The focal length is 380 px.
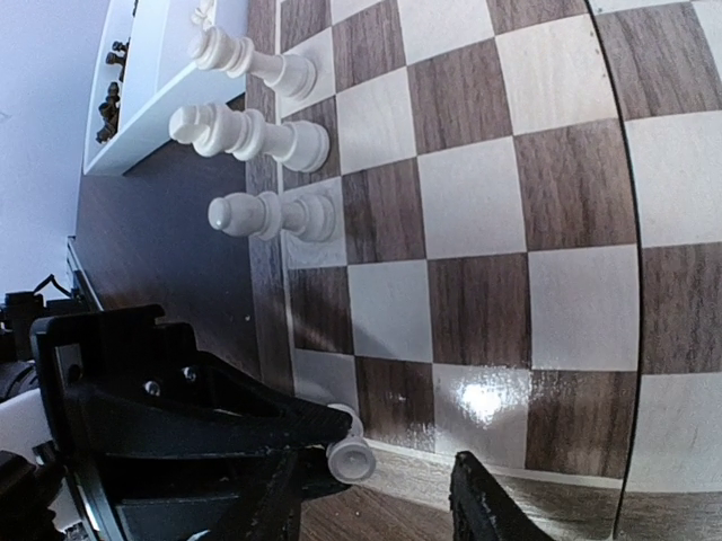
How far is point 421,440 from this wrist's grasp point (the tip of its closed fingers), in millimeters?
26

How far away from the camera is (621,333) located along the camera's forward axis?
7.7 cm

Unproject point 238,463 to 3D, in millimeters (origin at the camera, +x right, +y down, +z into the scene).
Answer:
(-44, 68, 116)

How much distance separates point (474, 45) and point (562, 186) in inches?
1.90

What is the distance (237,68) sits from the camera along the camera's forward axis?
0.110 m

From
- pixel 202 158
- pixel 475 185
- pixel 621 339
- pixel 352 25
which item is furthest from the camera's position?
pixel 202 158

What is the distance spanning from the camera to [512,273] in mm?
94

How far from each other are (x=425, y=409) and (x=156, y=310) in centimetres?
11.5

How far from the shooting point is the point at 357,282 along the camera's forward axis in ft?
0.411

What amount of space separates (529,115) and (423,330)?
0.221 feet

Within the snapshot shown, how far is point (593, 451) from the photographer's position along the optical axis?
0.264 ft

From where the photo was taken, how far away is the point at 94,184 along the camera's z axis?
1.389ft

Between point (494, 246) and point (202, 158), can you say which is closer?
point (494, 246)

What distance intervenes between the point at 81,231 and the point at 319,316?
54.7 cm

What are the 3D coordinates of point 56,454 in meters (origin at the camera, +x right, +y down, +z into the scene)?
(-0.106, 0.064, 0.090)

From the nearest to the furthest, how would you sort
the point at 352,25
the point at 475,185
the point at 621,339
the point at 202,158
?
1. the point at 621,339
2. the point at 475,185
3. the point at 352,25
4. the point at 202,158

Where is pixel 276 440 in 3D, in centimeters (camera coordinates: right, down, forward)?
(-2.4, 4.7, 9.5)

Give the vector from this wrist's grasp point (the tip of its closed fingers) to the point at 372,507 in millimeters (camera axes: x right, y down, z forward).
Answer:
(2, 61, 67)

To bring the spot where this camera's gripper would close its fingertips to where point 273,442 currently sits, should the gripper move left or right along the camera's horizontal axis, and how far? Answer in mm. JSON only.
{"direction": "left", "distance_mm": 27}

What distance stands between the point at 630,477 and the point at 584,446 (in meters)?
0.017

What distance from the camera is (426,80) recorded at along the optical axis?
105 millimetres

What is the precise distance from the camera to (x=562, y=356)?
0.284ft

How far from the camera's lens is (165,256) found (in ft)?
0.880

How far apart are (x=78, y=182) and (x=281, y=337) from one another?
615 millimetres

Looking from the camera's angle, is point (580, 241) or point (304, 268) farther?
point (304, 268)

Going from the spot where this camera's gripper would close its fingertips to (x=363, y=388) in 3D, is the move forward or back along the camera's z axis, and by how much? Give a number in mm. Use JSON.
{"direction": "forward", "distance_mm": 34}

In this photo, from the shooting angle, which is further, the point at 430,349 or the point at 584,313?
the point at 430,349
